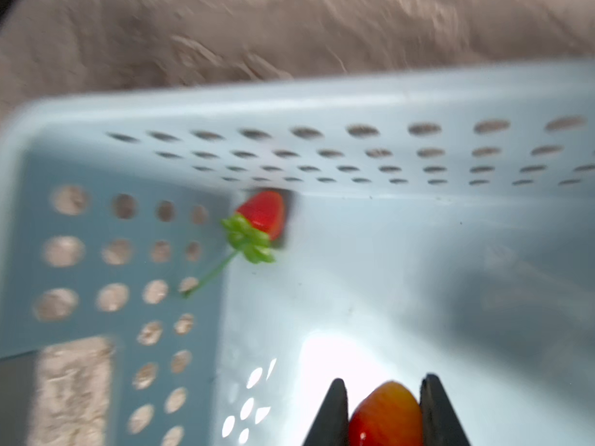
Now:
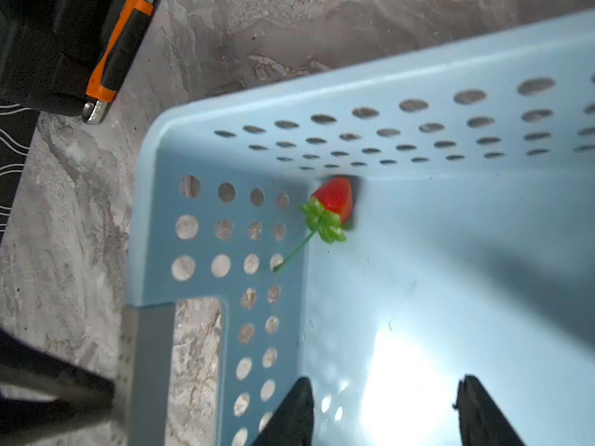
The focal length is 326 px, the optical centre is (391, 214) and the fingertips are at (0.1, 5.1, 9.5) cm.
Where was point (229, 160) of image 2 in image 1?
[128, 167]
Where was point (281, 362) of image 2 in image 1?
[190, 404]
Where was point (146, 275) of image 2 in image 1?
out of view
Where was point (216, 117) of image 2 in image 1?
[112, 119]
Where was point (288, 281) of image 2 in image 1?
[202, 308]
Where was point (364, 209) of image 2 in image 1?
[298, 226]
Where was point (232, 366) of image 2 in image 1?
[124, 418]
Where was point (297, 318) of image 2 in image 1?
[212, 350]
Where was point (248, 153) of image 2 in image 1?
[155, 160]
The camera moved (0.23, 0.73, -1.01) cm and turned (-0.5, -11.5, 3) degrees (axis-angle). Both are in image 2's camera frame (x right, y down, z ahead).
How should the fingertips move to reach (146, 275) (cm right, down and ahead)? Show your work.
Same point in image 1: out of view, so can't triangulate
Depth by eye ≈ 11.7 cm
Right of the camera = (x − centre x) × depth / focal length = (146 − 391) × 11.7 / 326 = -8.8 cm
Down from the camera = (y − centre y) × depth / focal length = (275 − 214) × 11.7 / 326 = 2.2 cm
Offset = (right, down, depth) − fingertips = (-8.8, 2.2, 11.7) − (0.1, 5.1, 9.5) = (-8.9, -2.9, 2.2) cm
Would the fingertips close on that exact spot? no
